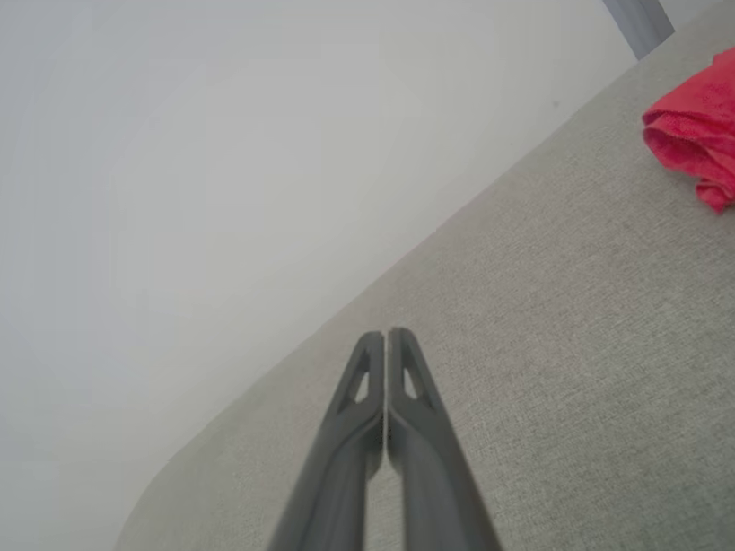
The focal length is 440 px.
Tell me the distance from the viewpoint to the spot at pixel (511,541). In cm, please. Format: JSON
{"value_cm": 19.3}
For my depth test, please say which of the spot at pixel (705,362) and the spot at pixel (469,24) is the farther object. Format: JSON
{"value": "spot at pixel (469,24)"}
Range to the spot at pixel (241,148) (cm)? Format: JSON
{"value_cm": 56.2}
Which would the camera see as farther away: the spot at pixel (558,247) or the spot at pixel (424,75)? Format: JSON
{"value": "spot at pixel (424,75)"}
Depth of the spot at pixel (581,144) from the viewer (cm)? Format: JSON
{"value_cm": 34.7}
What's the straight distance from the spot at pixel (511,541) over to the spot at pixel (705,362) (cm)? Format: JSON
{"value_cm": 11.2}
